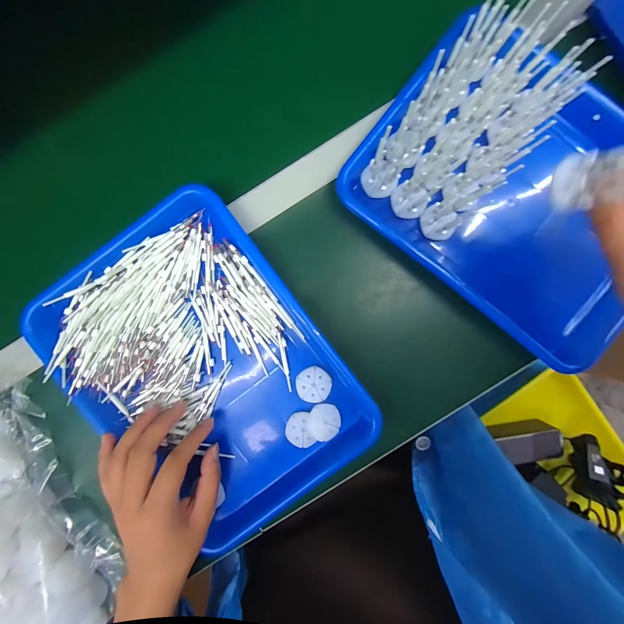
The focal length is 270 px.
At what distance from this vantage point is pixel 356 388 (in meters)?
0.29

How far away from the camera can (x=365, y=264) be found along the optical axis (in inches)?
12.68

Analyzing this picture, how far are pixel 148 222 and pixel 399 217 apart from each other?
26.6 centimetres

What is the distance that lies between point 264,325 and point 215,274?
3.04 inches

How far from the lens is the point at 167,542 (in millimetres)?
245

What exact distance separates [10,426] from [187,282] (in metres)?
0.23

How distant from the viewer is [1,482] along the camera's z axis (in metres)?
0.28

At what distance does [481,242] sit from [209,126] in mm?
590

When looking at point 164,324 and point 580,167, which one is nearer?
point 580,167

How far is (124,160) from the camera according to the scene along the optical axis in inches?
24.11

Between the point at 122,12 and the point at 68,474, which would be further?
the point at 122,12

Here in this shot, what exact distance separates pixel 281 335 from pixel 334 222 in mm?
140

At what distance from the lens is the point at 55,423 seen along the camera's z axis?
0.998 ft

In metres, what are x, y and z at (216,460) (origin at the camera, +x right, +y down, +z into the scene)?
(-0.100, 0.155, 0.286)

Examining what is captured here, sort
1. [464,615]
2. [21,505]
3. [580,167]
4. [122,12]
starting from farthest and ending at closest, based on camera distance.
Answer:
[122,12], [21,505], [580,167], [464,615]

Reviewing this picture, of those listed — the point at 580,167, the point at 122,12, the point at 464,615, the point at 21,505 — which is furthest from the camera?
the point at 122,12

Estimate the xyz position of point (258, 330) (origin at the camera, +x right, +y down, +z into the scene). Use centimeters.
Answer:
(-5.9, 2.1, 30.3)

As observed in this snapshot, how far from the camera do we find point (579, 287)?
312 mm

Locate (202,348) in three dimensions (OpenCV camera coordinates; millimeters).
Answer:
(-119, 40, 300)

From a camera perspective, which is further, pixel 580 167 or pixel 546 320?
pixel 546 320

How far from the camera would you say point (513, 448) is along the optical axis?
0.49 meters

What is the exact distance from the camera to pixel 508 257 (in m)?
0.37

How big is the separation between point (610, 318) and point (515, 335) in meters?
0.10
